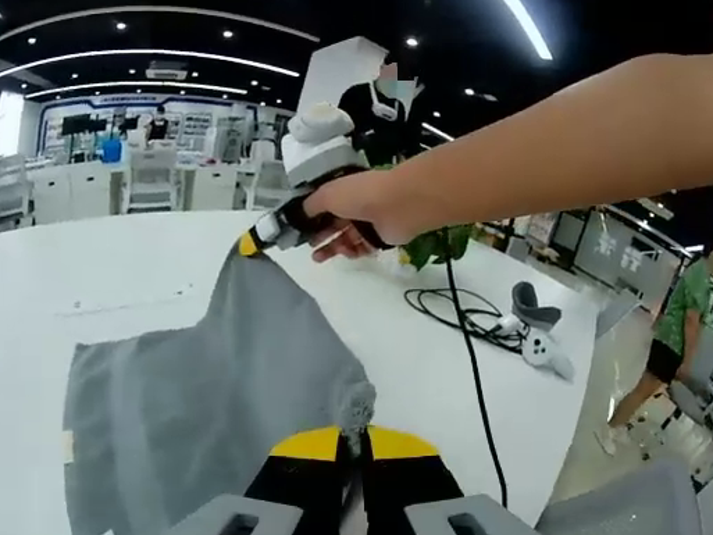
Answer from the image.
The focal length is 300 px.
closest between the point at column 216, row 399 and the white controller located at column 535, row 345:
the point at column 216, row 399
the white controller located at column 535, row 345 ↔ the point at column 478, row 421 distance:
11.2 in
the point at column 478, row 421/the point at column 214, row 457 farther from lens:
the point at column 478, row 421
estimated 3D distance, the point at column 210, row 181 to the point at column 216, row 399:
102.8 in
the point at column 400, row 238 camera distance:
10.3 in
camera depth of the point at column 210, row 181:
94.1 in
